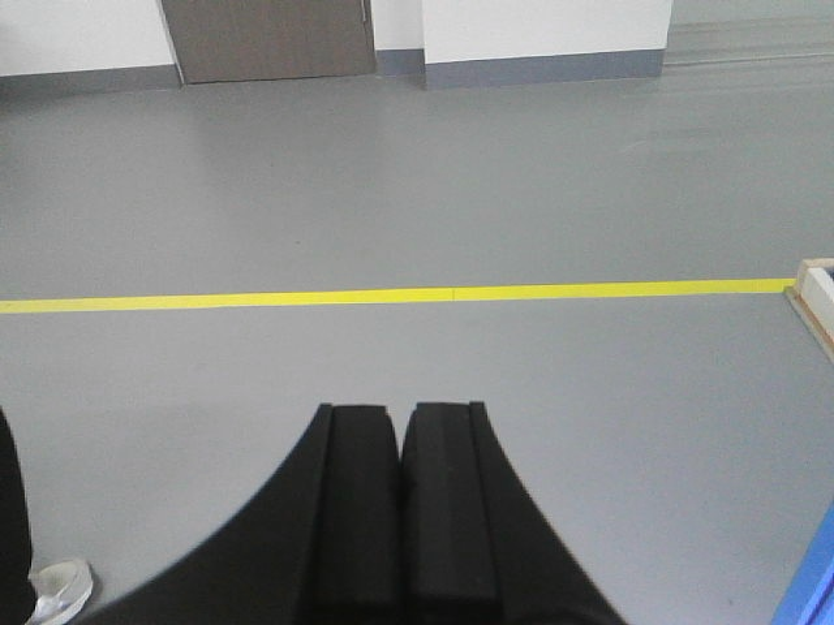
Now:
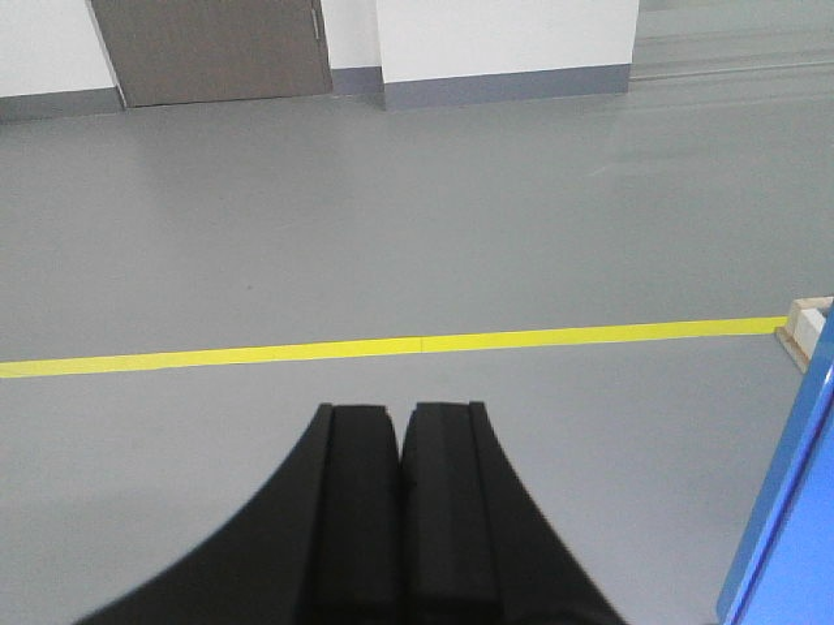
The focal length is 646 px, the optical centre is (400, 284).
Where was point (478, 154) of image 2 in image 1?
[513, 130]
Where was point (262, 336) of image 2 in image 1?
[308, 283]
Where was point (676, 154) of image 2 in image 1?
[705, 133]
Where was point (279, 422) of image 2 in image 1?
[323, 353]
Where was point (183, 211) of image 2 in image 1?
[236, 176]
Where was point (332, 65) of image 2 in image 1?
[377, 47]
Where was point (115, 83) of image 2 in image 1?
[174, 62]
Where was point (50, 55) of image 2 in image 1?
[116, 33]
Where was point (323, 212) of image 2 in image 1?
[366, 180]
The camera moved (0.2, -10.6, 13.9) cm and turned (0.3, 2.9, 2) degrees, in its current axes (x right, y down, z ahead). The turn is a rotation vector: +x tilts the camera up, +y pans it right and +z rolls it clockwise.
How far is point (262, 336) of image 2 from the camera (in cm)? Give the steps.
In image 1: (308, 283)
Lens distortion: small
With the camera's turn undone = (308, 283) rotated by (-0.3, -2.9, -2) degrees = (274, 290)
Parallax in y = 290 - 336 = -46 px
Pixels from centre = 290 - 284 = 6 px
Depth = (focal length × move down - pixels from centre × move ahead) / parallax = (646 × (-10.6) - 6 × 13.9) / (-46) = (-6847.6 - 83.4) / (-46) = -6931 / (-46) = 150.7 cm
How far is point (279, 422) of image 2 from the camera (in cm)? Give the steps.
In image 1: (323, 353)
Lens distortion: small
With the camera's turn undone = (323, 353) rotated by (-0.3, -2.9, -2) degrees = (292, 360)
Parallax in y = 360 - 422 = -62 px
Pixels from centre = 360 - 284 = 76 px
Depth = (focal length × move down - pixels from centre × move ahead) / parallax = (646 × (-10.6) - 76 × 13.9) / (-62) = (-6847.6 - 1056.4) / (-62) = -7904 / (-62) = 127.5 cm
